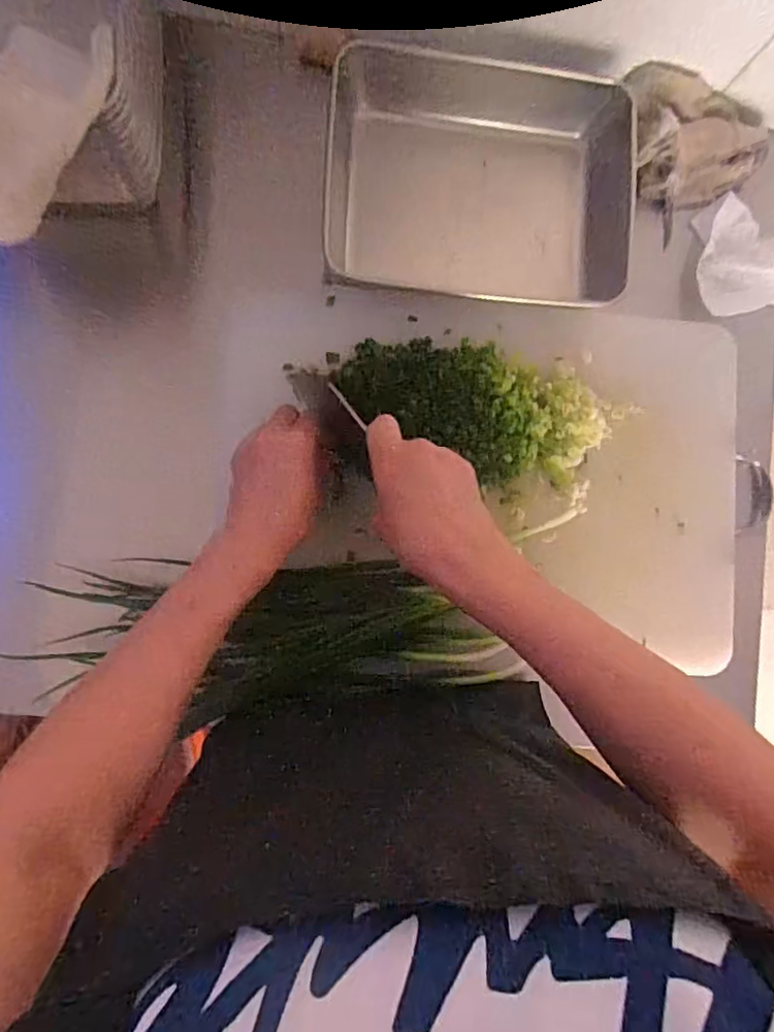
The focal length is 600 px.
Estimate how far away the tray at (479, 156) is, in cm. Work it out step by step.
Edge pixels: (324, 172), (634, 172)
Real span ≈ 26.9 cm
Span in the image = 634 − 324 = 310 px
Depth = focal length × real span ÷ span in the image = 600 × 26.9 ÷ 310 = 52.1 cm
